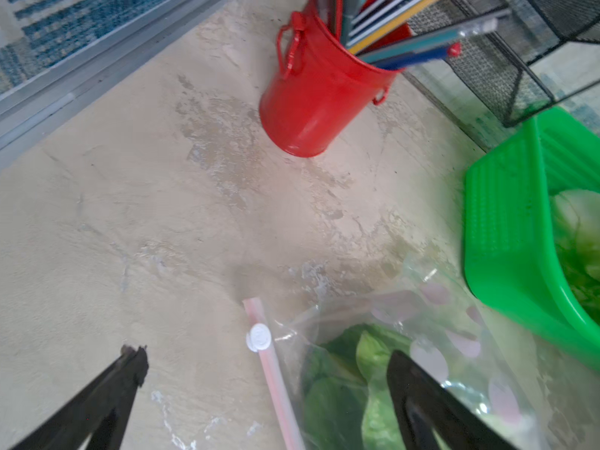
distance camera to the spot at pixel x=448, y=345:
19.0 cm
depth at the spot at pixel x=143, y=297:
17.3 cm
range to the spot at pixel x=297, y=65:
19.9 cm
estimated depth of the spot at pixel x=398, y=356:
9.7 cm
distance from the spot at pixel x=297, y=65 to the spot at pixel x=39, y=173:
21.2 cm
